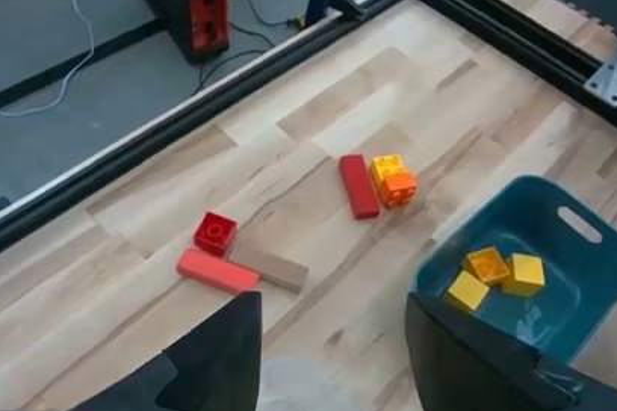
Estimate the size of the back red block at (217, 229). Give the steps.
Physical size ≈ 3.9 cm
Edge pixels: (206, 251), (224, 216)
Size in the image = √((224 − 206)² + (251 − 216)²) = 39 px
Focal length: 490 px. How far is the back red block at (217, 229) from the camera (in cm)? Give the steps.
Distance from the camera = focal length × physical size / size in the image = 490 × 3.9 / 39 = 49.0 cm
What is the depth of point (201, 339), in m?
0.081
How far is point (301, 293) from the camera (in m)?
0.474
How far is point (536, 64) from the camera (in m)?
0.670
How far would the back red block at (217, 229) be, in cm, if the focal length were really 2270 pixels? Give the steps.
Distance from the camera = focal length × physical size / size in the image = 2270 × 3.9 / 39 = 227.0 cm
